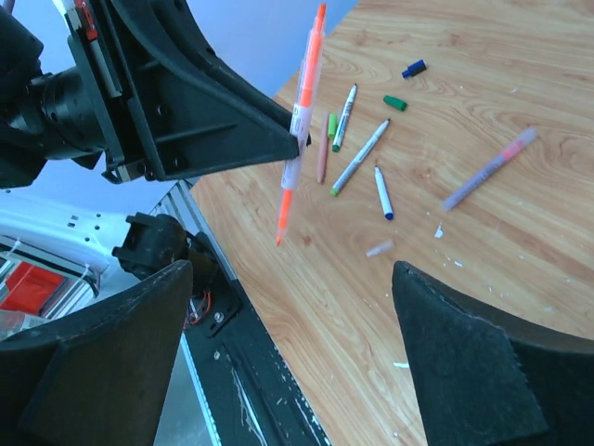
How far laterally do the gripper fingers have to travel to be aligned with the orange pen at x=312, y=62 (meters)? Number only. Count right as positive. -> +0.015
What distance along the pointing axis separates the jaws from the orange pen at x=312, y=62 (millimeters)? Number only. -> 85
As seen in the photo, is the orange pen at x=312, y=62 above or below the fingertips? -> above
